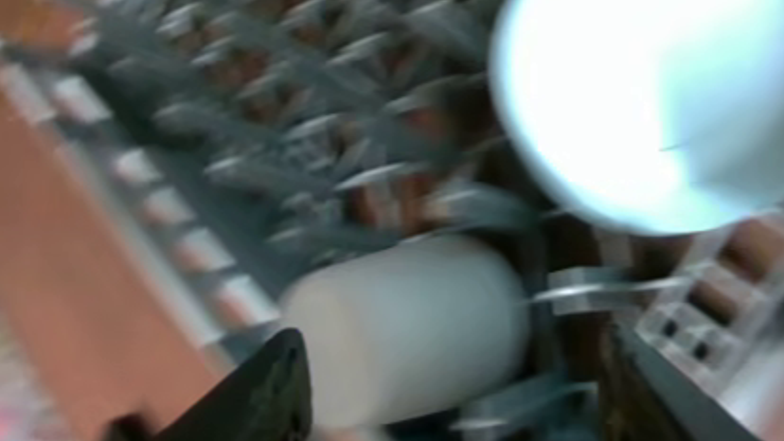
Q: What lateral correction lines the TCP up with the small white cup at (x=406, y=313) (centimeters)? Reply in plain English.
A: Roughly 1.3 centimeters to the left for the small white cup at (x=406, y=313).
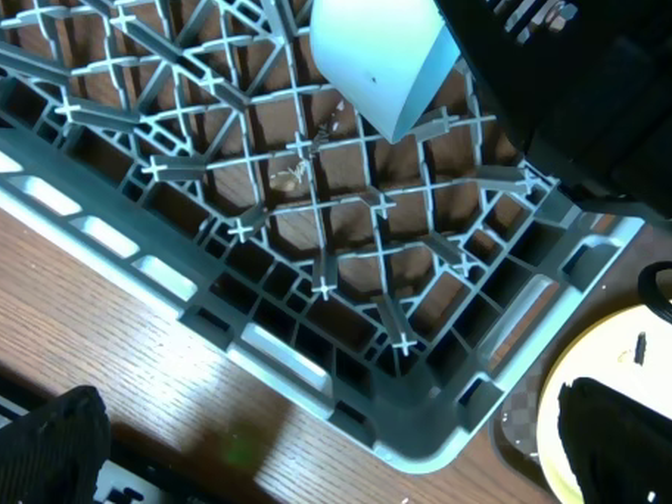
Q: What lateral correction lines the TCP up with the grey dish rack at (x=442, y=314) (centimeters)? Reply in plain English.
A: Roughly 8.4 centimeters to the right for the grey dish rack at (x=442, y=314).
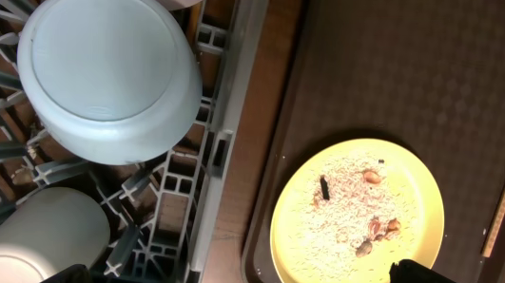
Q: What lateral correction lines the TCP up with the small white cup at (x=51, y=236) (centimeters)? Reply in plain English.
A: Roughly 12.2 centimeters to the left for the small white cup at (x=51, y=236).
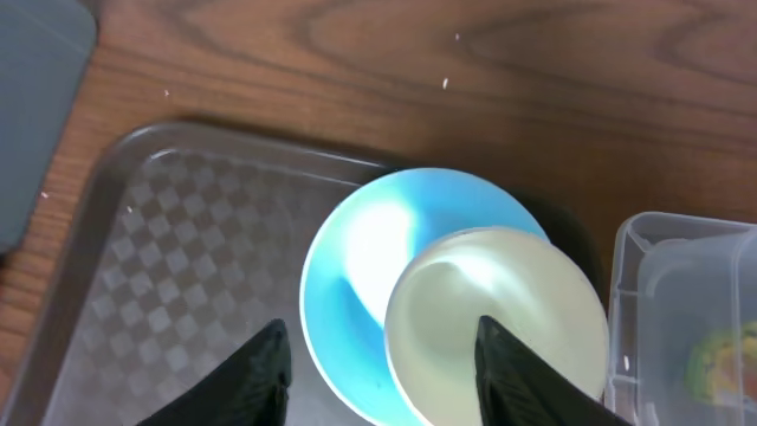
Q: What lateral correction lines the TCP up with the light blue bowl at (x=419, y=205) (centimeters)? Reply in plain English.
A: Roughly 2.1 centimeters to the right for the light blue bowl at (x=419, y=205).
